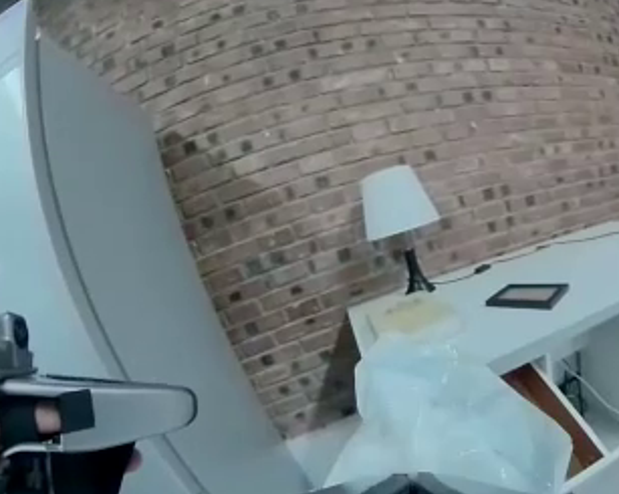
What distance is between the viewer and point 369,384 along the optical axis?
0.119 meters

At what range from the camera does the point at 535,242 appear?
3.169ft

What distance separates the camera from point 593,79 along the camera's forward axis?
94.7 cm

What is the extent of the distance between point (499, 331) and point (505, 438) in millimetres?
445

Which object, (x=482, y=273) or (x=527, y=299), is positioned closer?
(x=527, y=299)

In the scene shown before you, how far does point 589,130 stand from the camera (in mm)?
952

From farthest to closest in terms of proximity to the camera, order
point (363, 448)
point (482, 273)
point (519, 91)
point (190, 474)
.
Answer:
1. point (519, 91)
2. point (482, 273)
3. point (190, 474)
4. point (363, 448)

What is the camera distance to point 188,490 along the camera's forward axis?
0.396 m

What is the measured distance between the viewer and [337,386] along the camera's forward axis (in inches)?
39.06

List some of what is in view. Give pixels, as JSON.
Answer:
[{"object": "crumpled clear plastic bag", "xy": [440, 418]}]

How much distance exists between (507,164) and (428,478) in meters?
1.175

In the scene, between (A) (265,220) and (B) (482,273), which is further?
(A) (265,220)

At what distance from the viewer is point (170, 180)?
992 mm

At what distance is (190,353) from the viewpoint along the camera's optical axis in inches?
26.24

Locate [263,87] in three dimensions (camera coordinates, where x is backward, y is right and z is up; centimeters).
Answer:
(-97.8, -16.1, 48.9)

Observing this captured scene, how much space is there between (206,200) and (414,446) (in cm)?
98.5

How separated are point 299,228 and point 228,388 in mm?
499

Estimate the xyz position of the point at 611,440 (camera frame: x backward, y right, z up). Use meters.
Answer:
(-0.564, 1.023, -0.649)
